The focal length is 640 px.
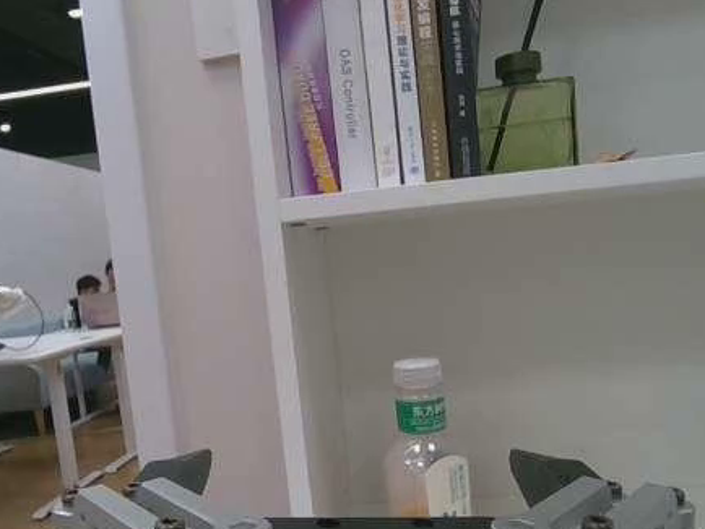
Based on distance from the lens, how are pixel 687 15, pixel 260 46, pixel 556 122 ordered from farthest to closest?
pixel 687 15 → pixel 556 122 → pixel 260 46

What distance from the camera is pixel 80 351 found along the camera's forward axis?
315.8cm

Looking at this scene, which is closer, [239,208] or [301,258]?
[301,258]

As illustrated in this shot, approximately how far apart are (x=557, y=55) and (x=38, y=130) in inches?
253.71

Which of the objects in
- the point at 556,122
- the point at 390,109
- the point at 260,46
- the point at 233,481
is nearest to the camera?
the point at 260,46

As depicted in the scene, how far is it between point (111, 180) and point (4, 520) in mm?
2664

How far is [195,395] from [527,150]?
1.549ft

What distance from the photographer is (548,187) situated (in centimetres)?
48.3

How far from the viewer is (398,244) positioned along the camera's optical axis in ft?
2.40

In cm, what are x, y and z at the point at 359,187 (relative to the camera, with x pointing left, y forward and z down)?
(-0.6, 55.3, -6.5)

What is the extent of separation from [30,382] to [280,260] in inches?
168.68

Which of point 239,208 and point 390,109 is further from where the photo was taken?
point 239,208

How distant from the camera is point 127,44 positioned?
75.7 cm

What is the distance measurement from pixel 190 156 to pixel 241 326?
0.691 feet

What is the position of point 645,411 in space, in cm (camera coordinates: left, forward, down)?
(-32.6, 71.1, 16.5)

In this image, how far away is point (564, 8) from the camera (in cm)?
70.8

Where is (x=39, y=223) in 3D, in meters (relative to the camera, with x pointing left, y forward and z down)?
(2.662, 5.363, -0.351)

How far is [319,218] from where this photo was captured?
50.1 cm

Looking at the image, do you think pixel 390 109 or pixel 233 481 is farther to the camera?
pixel 233 481

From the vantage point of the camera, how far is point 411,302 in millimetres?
732

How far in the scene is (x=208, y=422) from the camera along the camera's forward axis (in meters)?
0.77

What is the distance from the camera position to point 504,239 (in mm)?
720

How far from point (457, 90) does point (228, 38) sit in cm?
33.2
